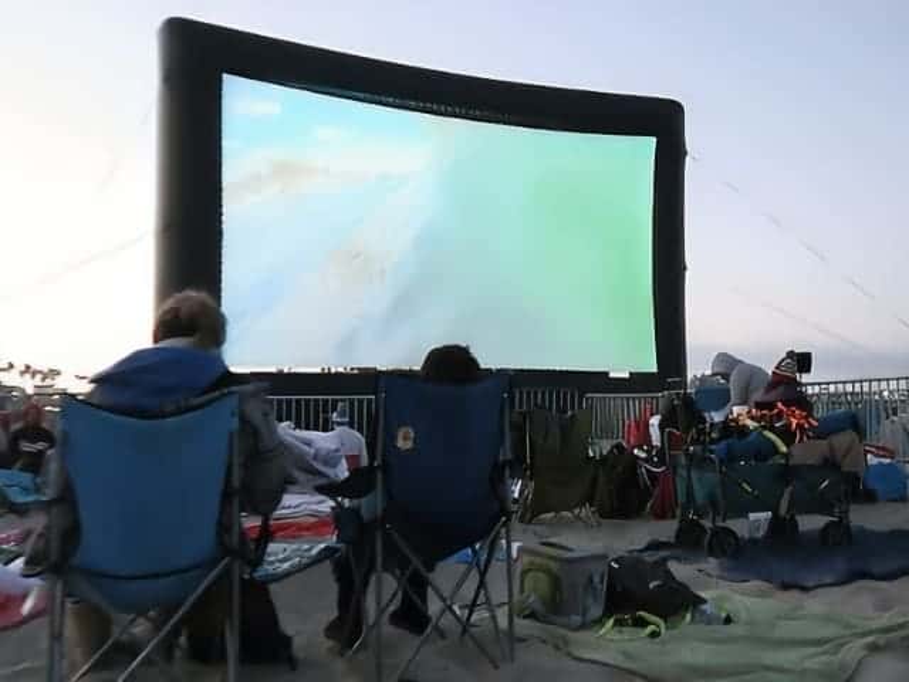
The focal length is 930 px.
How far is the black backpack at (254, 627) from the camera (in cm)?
242.6
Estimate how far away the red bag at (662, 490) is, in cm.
534.8
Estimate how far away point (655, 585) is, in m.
2.885
